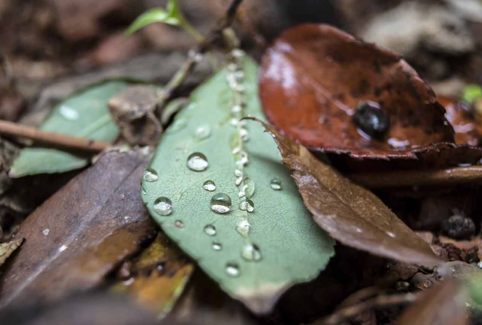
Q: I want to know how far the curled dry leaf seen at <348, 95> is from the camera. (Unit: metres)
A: 0.079 metres
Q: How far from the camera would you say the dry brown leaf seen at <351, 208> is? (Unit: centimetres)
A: 6.0 centimetres
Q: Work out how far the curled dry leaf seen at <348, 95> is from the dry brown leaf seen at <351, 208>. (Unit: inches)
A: 1.0 inches
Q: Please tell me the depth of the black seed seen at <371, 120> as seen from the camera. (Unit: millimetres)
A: 74 millimetres
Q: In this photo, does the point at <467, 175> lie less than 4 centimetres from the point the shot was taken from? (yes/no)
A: no
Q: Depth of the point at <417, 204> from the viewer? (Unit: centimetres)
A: 7.2 centimetres
